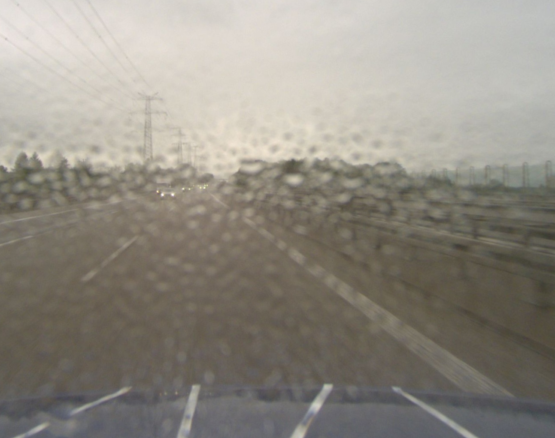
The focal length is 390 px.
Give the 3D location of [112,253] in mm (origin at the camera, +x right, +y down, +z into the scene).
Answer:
(-4218, 890, 9333)

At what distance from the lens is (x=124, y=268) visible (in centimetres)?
760

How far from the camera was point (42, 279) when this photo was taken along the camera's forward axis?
6644 millimetres

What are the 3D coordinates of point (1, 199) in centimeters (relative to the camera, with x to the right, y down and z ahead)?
(-2110, -140, 2604)

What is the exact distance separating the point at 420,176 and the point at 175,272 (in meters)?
45.8

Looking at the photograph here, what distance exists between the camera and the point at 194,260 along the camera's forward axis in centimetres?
859

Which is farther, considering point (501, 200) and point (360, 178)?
point (360, 178)

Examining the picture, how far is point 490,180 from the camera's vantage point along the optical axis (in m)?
38.5

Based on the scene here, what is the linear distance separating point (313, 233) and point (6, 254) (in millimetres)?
8712

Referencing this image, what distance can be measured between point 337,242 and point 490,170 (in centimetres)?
3297

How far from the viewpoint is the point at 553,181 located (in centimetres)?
3313

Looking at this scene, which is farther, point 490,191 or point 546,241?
point 490,191

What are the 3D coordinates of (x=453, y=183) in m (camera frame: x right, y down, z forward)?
(16.84, -3.74, 43.82)

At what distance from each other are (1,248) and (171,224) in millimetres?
7102

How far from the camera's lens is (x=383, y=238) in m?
7.99

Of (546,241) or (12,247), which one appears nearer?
(546,241)

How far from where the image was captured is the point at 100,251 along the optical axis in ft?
31.3

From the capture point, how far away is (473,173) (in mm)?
40896

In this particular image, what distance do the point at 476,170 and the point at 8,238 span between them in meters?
39.7

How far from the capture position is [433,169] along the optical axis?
46642 mm

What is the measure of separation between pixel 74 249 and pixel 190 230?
187 inches

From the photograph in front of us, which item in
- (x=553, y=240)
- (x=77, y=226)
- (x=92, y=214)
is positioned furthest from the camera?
(x=92, y=214)

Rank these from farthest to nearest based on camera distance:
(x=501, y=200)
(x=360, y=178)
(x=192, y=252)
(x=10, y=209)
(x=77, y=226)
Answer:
(x=360, y=178) > (x=501, y=200) > (x=10, y=209) > (x=77, y=226) > (x=192, y=252)
